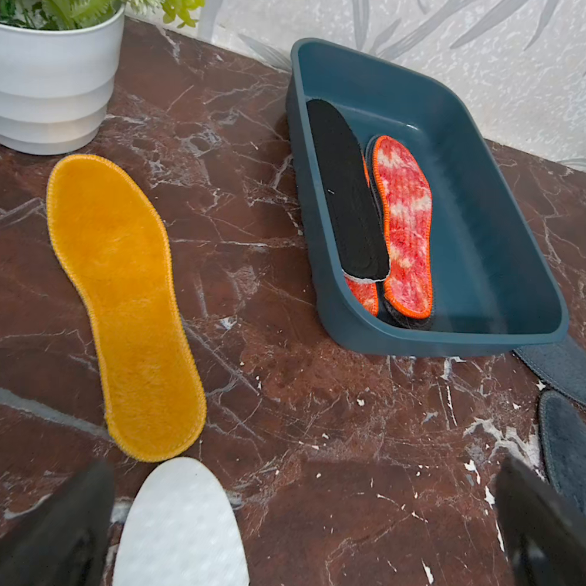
[request] left/right distance from the fingertips to the flower pot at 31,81
Answer in a sentence.
[reply] The sideways correction needed to align the end effector with the flower pot is 18.2 cm to the left.
[request] Is the black insole at 356,221 inside 70 cm of the manipulator's finger tips? Answer yes or no.
[reply] Yes.
[request] gripper pushed 10 cm where it points... still short of the flower pot? Answer yes or no.
[reply] Yes.
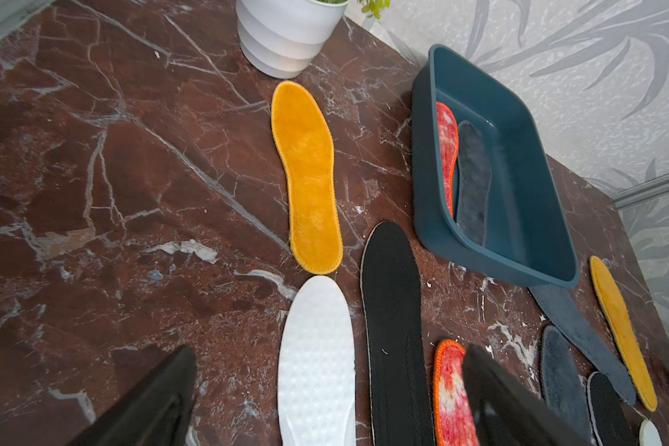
[request] left/right distance from the fingertips to the mottled red-orange insole at 454,427
Answer in a sentence.
[reply] The sideways correction needed to align the end effector with the mottled red-orange insole at 454,427 is 12.2 cm to the right.
[request] Is the black insole at 390,274 inside 15 cm of the manipulator's finger tips? Answer yes or no.
[reply] No.
[request] gripper pushed 6 cm where it points... still short of the mottled red-orange insole at 454,427? Answer yes or no.
[reply] Yes.
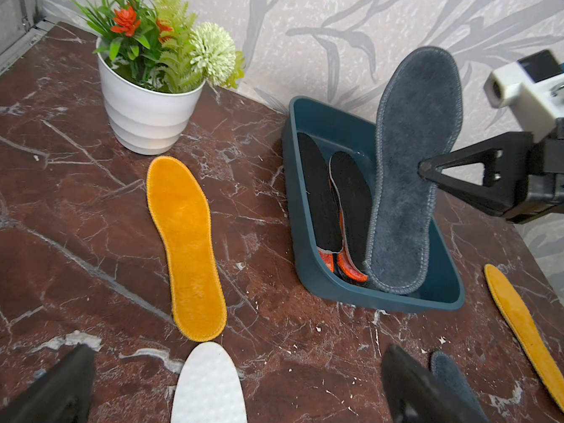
[request] left/right distance from the fingertips to the black insole at 316,173
Answer in a sentence.
[reply] The sideways correction needed to align the end effector with the black insole at 316,173 is 12.7 cm to the right.
[request] Is the plant pot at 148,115 inside 15 cm of the manipulator's finger tips? Answer yes or no.
[reply] No.
[request] gripper pushed 70 cm where it points... still short of the black insole at 316,173? Answer yes or no.
[reply] No.
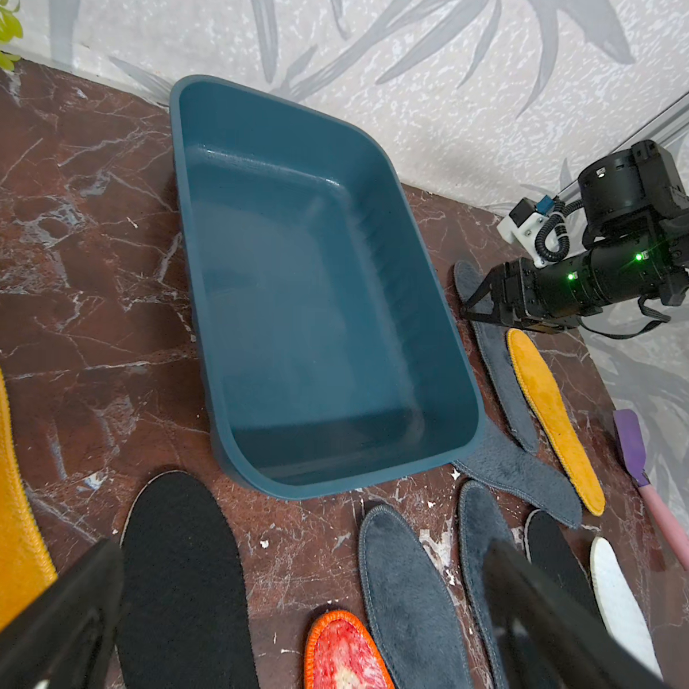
[request] left/right distance from the fingertips to the mottled red-orange insole at 344,664
Answer in a sentence.
[reply] The sideways correction needed to align the end effector with the mottled red-orange insole at 344,664 is 2.7 cm to the right.
[request] Is the black insole at 184,635 inside 40 cm of the manipulator's finger tips? Answer yes or no.
[reply] Yes.
[request] gripper pushed 4 cm where it points... still short of the mottled red-orange insole at 344,664? Answer yes or no.
[reply] Yes.
